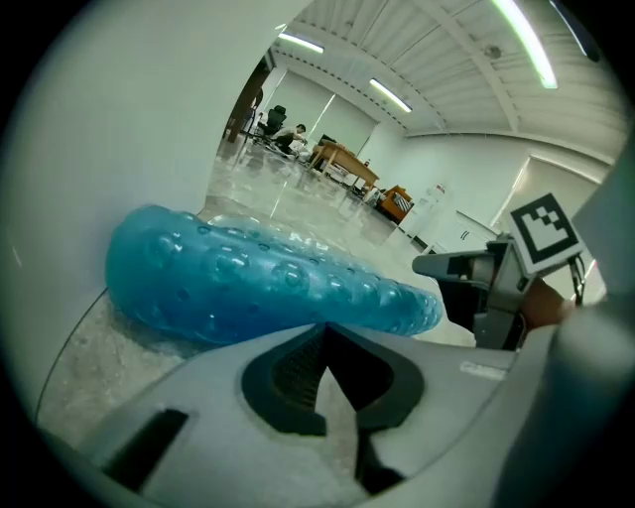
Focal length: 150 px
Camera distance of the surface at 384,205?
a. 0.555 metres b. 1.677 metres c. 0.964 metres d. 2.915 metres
d
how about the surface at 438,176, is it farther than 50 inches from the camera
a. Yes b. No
a
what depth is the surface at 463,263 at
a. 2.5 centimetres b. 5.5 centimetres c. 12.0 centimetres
c
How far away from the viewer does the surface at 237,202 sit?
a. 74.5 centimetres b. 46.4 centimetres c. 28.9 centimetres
c
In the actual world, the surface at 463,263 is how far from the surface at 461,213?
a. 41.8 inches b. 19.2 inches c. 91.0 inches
c
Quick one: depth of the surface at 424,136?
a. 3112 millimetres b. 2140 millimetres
a
